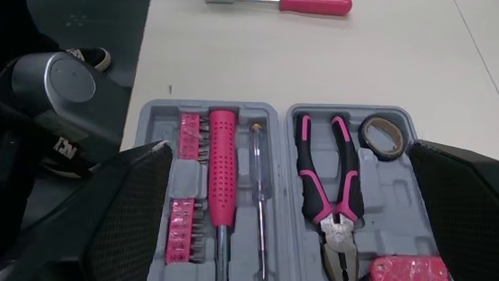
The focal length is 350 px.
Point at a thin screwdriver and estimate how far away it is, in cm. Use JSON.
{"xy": [329, 4], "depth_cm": 40.7}
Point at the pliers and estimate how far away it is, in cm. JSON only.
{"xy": [334, 220], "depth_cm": 27.8}
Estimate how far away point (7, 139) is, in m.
0.310
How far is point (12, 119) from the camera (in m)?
0.325
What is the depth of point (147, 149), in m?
0.092
